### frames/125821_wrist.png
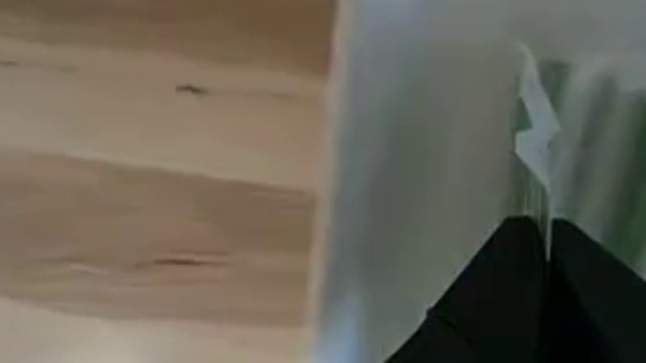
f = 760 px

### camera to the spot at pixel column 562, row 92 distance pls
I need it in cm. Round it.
~13cm

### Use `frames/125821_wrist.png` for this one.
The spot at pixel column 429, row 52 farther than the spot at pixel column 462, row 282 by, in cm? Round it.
~6cm

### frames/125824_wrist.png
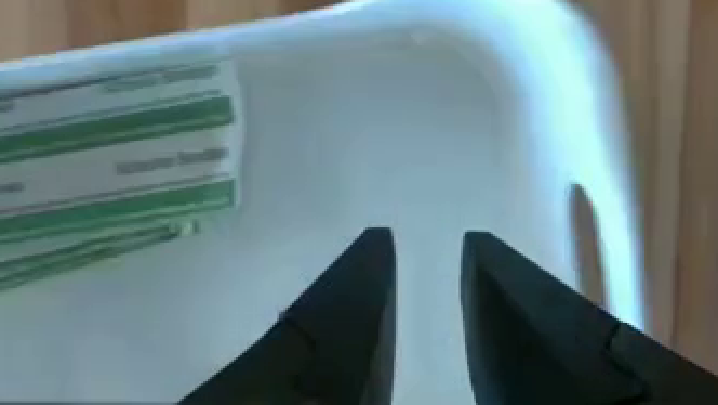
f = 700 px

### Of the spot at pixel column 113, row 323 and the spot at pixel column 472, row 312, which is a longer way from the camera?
the spot at pixel column 113, row 323

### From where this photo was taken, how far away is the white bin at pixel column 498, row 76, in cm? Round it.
~18cm

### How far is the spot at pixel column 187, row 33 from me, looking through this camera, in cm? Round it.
~18cm

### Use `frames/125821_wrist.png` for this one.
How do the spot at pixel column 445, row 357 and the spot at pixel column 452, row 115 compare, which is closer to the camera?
the spot at pixel column 445, row 357

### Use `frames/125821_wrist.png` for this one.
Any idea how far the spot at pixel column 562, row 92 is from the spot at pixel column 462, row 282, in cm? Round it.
~6cm

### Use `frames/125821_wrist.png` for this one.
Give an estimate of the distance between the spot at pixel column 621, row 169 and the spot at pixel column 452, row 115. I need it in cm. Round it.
~3cm

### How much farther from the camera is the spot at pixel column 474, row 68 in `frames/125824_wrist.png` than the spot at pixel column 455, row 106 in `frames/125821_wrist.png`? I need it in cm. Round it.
4cm

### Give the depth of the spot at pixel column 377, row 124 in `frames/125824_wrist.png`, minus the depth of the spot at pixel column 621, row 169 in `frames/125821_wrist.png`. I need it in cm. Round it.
6cm

